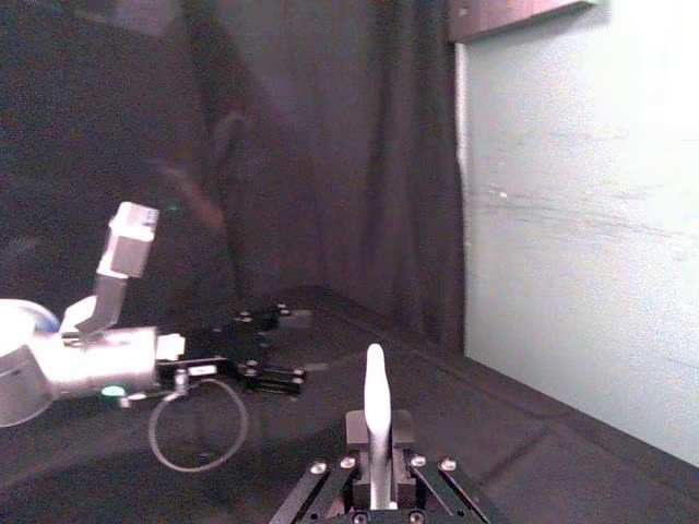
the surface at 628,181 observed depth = 25.9 inches
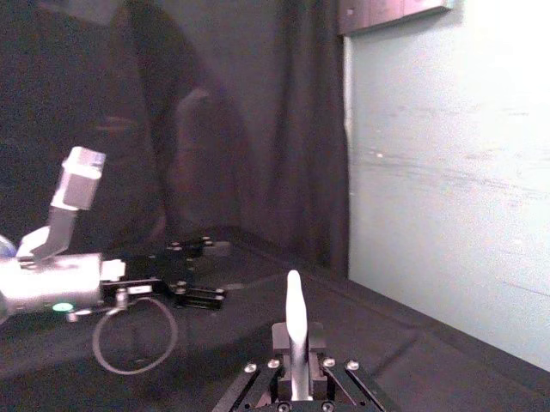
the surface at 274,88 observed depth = 33.7 inches
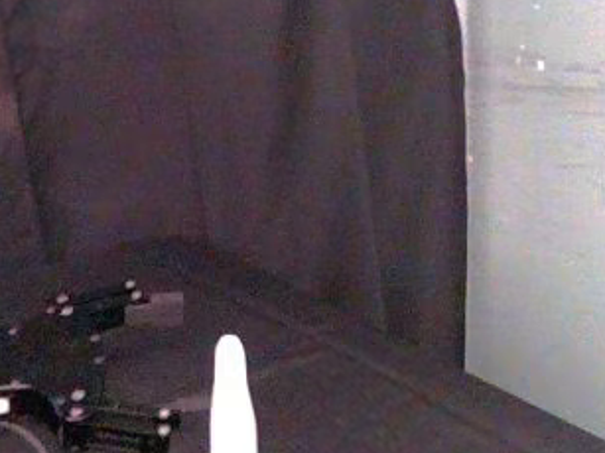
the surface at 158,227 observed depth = 35.8 inches
